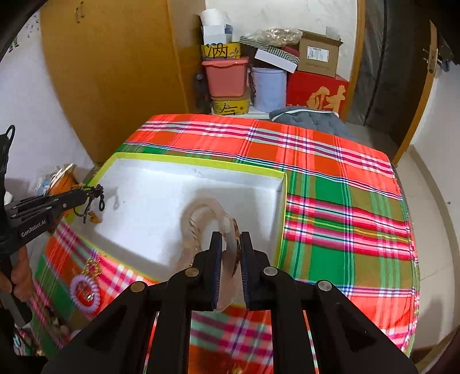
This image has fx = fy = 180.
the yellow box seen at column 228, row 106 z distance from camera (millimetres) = 842
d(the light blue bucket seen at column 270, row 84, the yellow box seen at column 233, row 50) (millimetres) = 263
